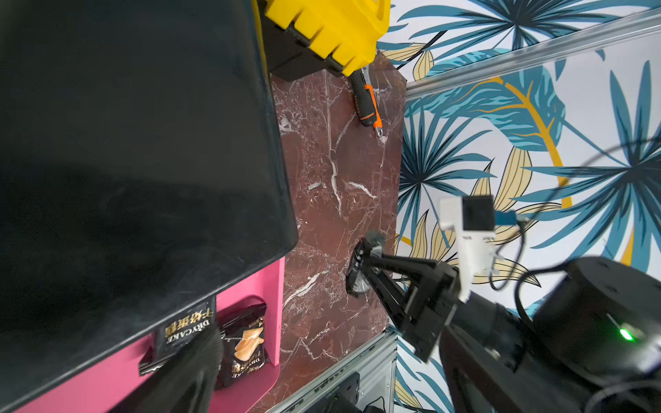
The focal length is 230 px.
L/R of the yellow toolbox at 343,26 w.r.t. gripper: Right.
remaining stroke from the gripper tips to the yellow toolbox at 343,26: 22 cm.
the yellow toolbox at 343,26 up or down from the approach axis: Up.
